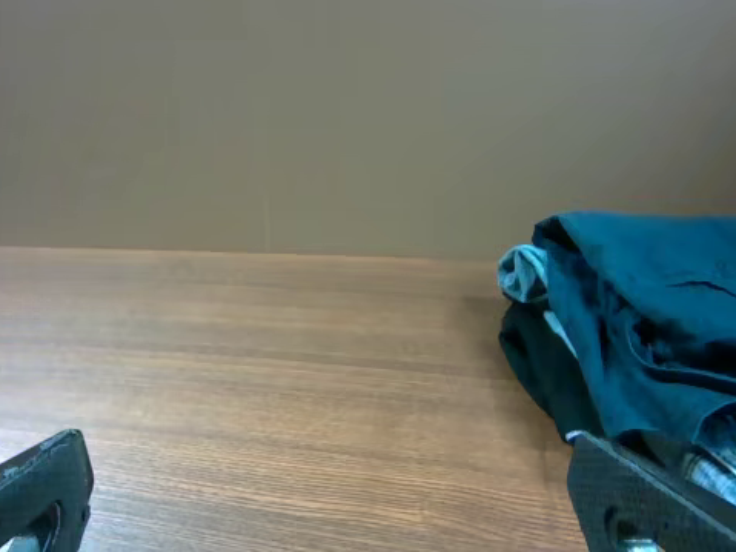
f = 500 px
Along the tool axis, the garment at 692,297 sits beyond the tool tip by 207 millimeters.
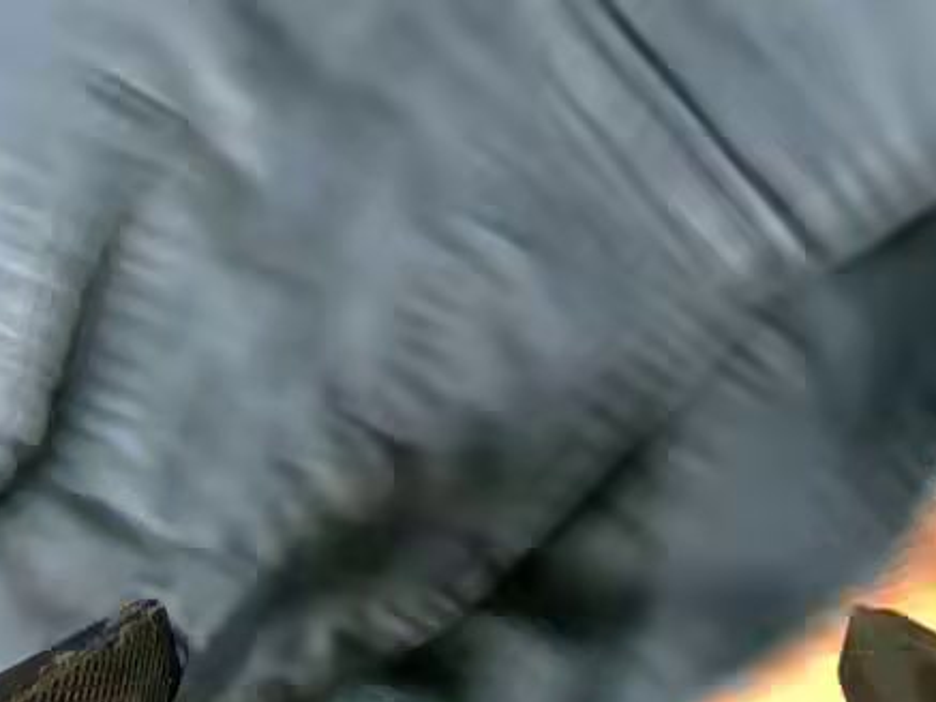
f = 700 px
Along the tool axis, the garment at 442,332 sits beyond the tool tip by 72 millimeters.
